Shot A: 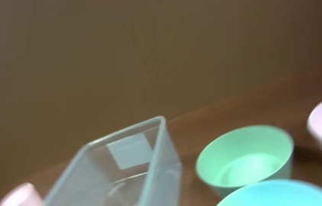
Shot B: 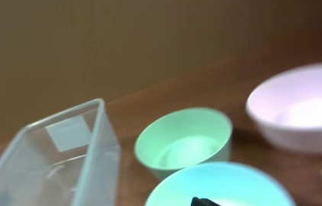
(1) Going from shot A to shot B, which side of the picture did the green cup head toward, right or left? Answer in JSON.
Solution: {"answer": "left"}
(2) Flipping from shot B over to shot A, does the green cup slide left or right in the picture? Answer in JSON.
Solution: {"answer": "right"}
